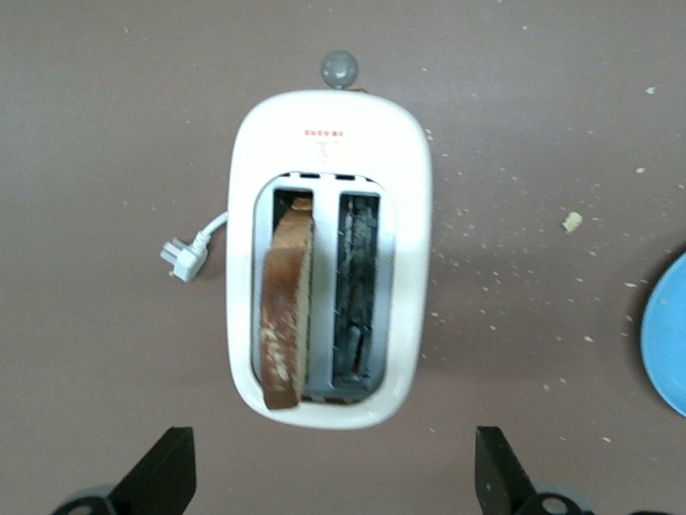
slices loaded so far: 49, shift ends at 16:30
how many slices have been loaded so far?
49 slices
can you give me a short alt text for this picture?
slice of bread in a white toaster, seen from above
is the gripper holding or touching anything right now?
no, the gripper's fingers are open and aren't holding anything.
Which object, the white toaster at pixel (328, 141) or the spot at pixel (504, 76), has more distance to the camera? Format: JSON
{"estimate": "spot at pixel (504, 76)"}
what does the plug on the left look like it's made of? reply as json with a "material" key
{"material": "plastic and metal"}
